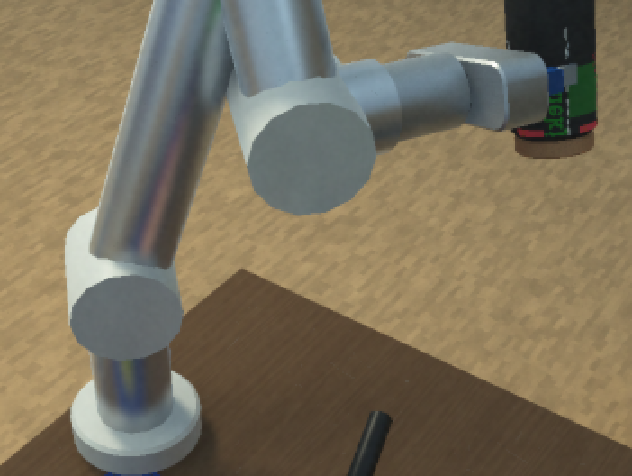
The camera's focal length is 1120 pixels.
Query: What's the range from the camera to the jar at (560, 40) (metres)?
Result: Around 0.93 metres
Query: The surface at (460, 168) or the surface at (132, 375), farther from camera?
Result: The surface at (460, 168)
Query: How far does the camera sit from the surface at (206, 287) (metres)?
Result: Around 2.51 metres
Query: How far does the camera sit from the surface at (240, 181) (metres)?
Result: Around 2.86 metres
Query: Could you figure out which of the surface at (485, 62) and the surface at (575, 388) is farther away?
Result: The surface at (575, 388)
